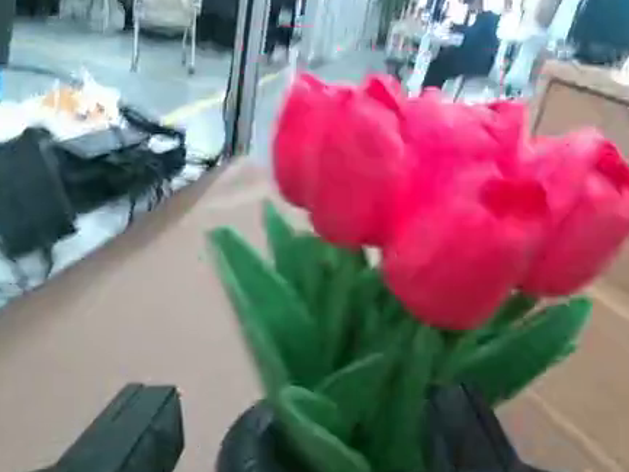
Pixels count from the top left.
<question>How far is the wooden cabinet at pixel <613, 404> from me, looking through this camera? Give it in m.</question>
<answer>0.50</answer>
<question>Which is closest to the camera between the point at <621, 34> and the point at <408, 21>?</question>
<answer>point at <621, 34></answer>
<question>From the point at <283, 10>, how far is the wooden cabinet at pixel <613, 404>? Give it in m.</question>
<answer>5.11</answer>
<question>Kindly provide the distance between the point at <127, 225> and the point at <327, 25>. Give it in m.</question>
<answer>5.13</answer>
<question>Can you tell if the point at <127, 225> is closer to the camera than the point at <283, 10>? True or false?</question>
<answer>true</answer>
